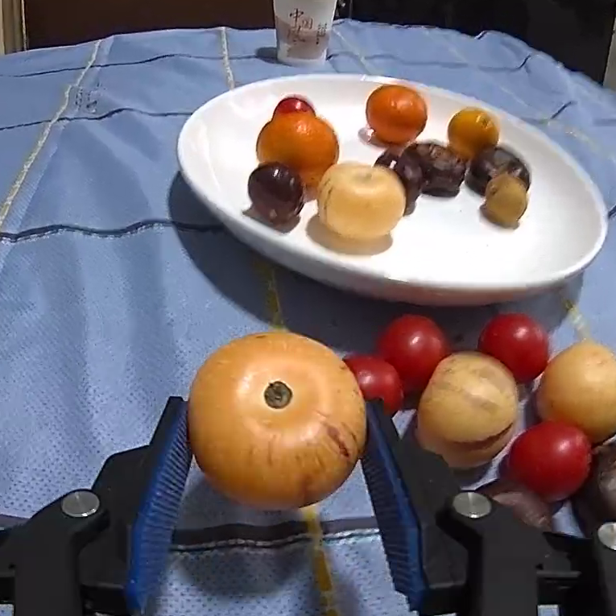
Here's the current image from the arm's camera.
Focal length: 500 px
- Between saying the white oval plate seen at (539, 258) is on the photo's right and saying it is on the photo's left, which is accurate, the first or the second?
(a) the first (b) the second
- (a)
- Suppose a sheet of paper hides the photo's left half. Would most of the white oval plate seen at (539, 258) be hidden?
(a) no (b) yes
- (a)
